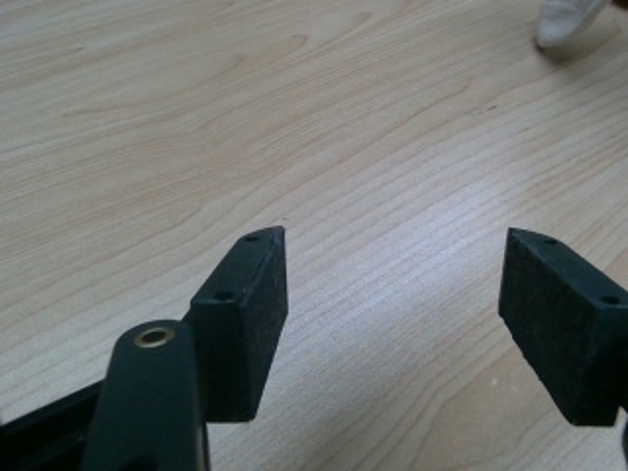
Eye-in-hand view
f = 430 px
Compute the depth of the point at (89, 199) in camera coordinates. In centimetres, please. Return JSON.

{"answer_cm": 19.5}

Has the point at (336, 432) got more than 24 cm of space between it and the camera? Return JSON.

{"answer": false}

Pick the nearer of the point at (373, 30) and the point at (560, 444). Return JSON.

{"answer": "point at (560, 444)"}

